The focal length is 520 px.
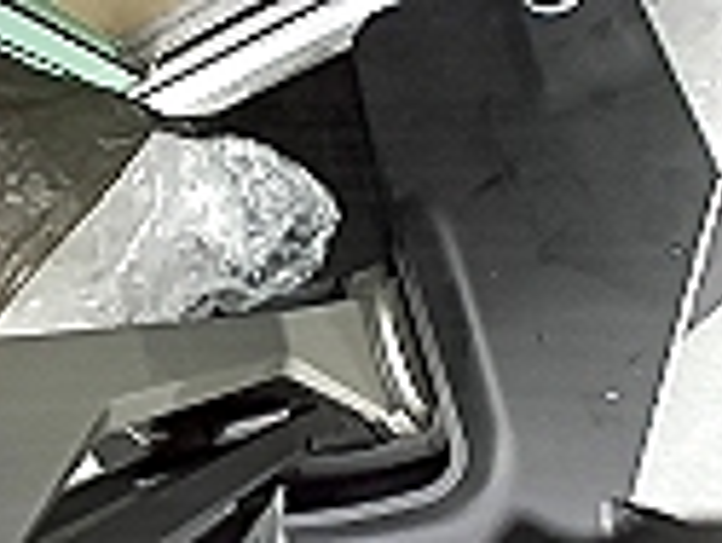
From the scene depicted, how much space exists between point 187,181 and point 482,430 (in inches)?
9.86

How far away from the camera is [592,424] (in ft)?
1.126

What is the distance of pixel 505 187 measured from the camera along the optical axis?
390 millimetres

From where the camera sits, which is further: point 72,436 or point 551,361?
point 551,361

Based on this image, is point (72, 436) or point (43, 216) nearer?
point (72, 436)

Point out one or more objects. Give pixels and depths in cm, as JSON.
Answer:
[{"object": "brown-grey bag", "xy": [8, 176], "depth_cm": 26.2}]

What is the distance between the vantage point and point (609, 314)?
351 mm

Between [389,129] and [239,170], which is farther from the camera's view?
[389,129]

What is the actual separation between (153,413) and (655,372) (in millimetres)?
309

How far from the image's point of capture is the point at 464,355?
0.378 m

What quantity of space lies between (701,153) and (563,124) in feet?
0.305

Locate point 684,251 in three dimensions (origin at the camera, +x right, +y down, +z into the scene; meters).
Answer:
(0.215, -0.013, 0.341)

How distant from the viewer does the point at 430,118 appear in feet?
1.380

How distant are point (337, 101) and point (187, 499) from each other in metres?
0.370

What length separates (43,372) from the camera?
13.5 centimetres

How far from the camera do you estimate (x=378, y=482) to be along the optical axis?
0.371m

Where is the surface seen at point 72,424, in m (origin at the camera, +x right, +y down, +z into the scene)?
(-0.075, 0.040, 0.137)

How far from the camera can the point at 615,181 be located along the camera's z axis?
0.364 meters
